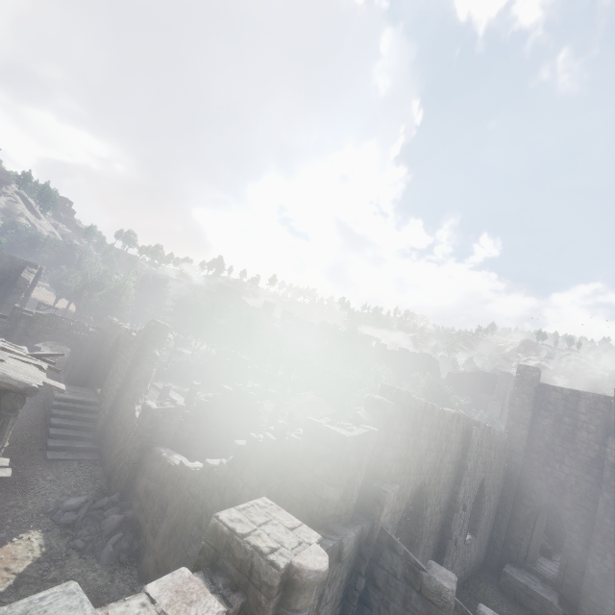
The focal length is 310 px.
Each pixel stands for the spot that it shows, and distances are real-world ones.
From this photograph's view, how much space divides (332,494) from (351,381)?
81.5 feet

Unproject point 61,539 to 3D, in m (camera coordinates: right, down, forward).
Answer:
(-8.63, 8.15, 10.80)

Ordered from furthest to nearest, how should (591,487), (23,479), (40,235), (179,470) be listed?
1. (40,235)
2. (591,487)
3. (23,479)
4. (179,470)

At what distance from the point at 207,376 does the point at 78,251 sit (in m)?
50.2

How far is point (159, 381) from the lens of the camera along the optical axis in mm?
31203

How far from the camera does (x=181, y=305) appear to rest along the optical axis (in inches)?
1697

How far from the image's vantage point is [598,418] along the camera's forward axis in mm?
18812

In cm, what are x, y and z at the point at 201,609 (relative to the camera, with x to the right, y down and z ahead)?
(-115, 328, 334)

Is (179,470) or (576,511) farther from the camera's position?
(576,511)

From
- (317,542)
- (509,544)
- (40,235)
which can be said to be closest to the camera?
(317,542)

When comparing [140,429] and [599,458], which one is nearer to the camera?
[140,429]

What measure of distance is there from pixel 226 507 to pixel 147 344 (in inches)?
470

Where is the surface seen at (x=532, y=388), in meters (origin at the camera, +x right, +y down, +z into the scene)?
(15.46, 5.57, 21.09)

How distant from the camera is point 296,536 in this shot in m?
4.72

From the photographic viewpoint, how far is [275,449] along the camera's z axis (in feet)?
28.5

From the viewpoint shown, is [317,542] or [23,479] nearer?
[317,542]

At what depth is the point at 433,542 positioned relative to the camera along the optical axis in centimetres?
1266

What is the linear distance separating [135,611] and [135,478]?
1233 centimetres

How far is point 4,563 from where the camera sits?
923 centimetres

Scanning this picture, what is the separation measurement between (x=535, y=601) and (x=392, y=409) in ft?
56.8

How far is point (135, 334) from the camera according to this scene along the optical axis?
20.4m

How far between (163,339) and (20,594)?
11882 mm

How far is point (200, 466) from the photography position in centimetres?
1095
